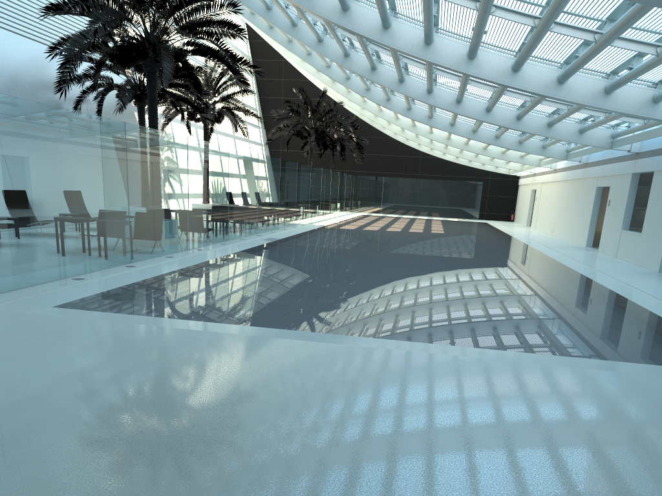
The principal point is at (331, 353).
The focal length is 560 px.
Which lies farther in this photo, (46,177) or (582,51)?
(582,51)

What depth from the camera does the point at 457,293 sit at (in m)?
10.2

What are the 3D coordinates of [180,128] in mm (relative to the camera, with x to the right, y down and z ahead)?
(-7498, -11134, 27995)

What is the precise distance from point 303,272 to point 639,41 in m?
6.87

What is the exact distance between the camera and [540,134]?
17406 mm

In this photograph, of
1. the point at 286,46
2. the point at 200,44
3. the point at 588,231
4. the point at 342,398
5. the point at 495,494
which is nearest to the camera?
the point at 495,494

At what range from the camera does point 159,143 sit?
11954 mm

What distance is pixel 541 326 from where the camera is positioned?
26.1ft

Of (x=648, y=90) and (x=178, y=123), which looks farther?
(x=178, y=123)

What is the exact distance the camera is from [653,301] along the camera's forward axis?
34.4 ft

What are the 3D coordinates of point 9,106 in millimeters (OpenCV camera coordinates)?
(-4399, -3366, 7708)

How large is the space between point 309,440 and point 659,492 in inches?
86.8

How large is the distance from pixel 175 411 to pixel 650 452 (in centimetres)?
344

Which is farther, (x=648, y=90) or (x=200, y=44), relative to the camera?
(x=200, y=44)

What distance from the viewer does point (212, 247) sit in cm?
1478

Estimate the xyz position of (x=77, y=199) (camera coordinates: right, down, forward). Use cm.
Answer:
(-422, -256, 938)

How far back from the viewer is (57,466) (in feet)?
11.0

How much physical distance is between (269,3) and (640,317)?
15.0m

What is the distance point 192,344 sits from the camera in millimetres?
5973

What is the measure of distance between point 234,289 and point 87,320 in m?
3.10

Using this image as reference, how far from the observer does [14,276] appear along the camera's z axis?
26.7 ft

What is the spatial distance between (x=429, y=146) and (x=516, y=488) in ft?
114

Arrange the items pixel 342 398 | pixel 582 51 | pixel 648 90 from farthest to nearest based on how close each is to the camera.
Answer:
pixel 648 90
pixel 582 51
pixel 342 398
